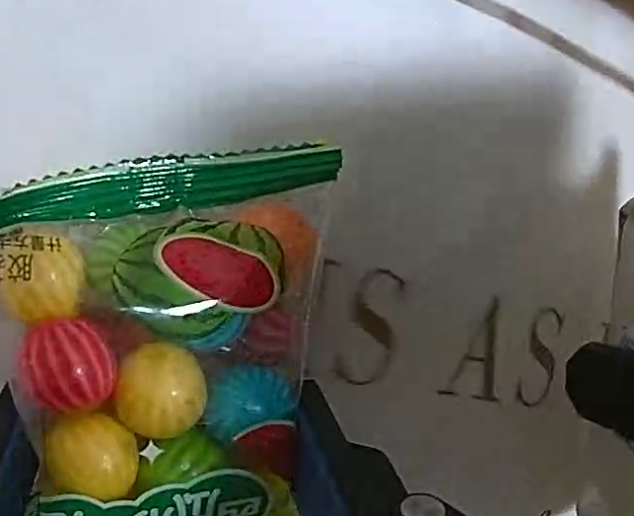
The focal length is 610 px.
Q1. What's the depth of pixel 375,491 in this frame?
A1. 9.3cm, roughly.

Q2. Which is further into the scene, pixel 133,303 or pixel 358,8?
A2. It's pixel 358,8.

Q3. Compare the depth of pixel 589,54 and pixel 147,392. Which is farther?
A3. Pixel 589,54 is the farther one.

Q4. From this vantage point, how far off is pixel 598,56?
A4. 17.3cm from the camera.

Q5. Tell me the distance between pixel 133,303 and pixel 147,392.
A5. Best guess: 1.5cm.

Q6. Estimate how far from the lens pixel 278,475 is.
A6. About 10.9cm.

